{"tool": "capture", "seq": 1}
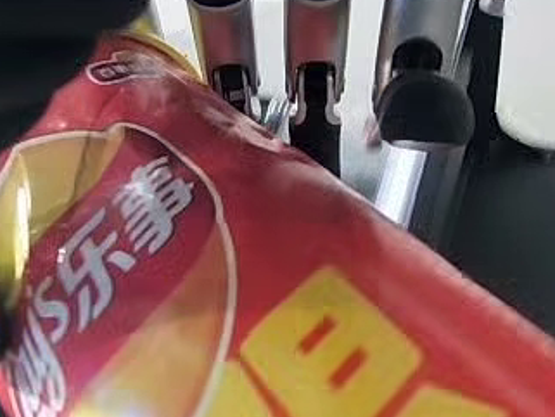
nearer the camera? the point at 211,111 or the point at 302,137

The point at 211,111.

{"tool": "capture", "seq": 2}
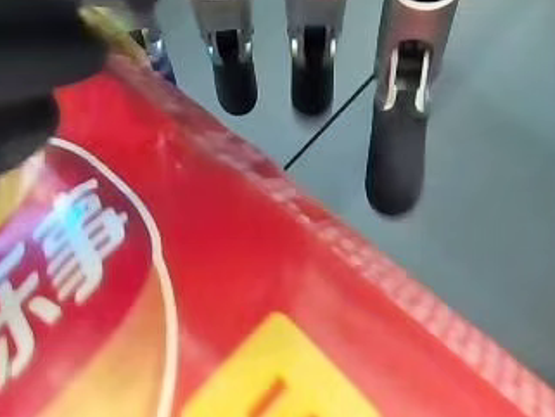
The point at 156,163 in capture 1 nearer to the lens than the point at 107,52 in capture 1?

Yes.

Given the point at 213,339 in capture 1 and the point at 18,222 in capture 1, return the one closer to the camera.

The point at 213,339 in capture 1.

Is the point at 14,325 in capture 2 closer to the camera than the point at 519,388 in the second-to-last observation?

No.

